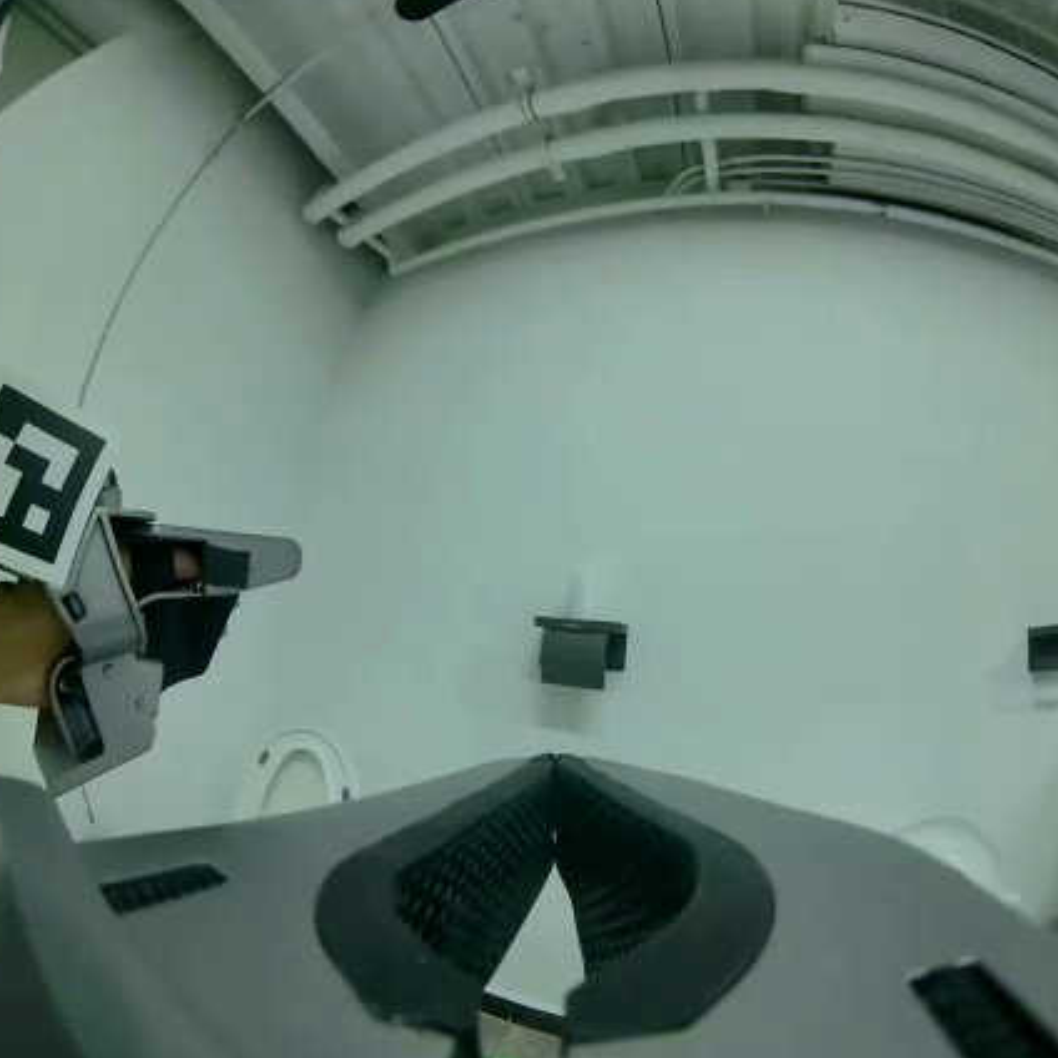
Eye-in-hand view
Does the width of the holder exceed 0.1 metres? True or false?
true
